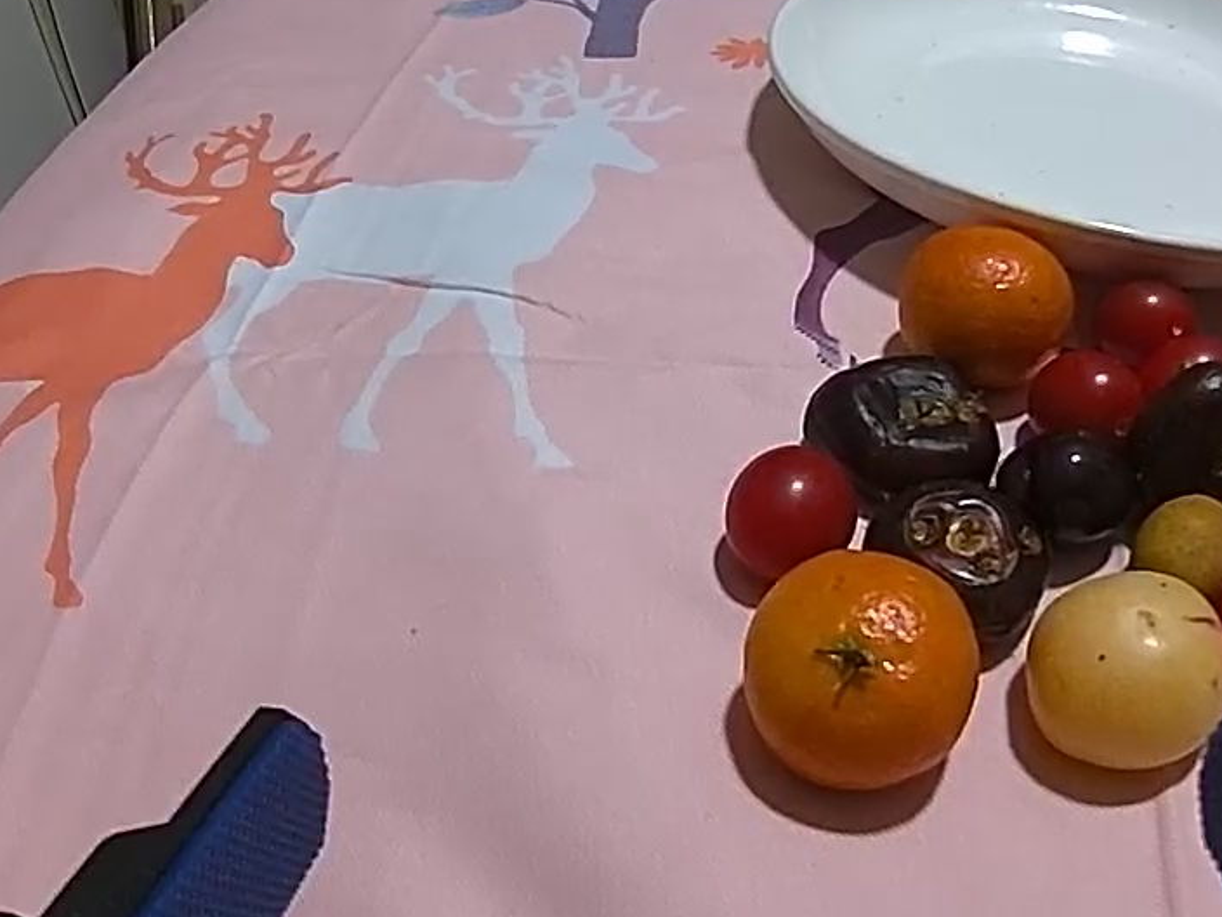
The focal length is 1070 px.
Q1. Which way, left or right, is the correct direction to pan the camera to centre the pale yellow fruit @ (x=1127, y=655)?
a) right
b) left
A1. a

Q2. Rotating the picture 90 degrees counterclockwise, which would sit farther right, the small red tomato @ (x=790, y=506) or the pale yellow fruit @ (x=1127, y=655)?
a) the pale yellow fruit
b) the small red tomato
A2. a

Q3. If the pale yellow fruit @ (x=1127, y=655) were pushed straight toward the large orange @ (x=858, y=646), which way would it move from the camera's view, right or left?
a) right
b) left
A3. b

